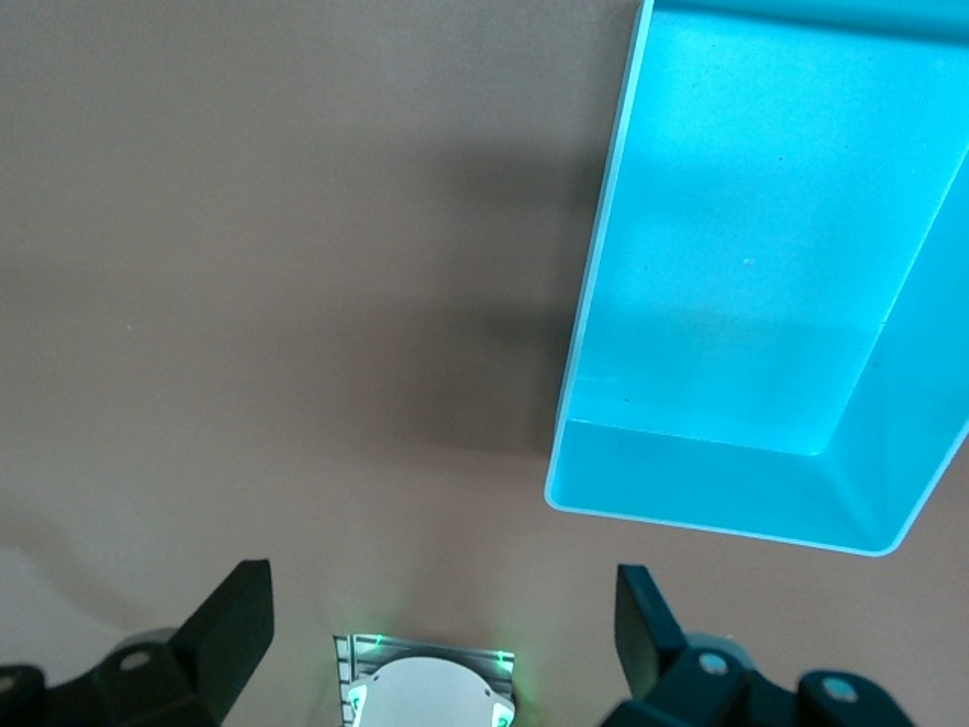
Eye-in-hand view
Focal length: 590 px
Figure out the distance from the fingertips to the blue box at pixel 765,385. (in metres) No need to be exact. Around 0.37 metres to the blue box at pixel 765,385.
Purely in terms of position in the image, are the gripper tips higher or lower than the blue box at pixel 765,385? The gripper tips are lower in the image.
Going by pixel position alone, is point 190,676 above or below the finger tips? In the image, point 190,676 is below the finger tips.
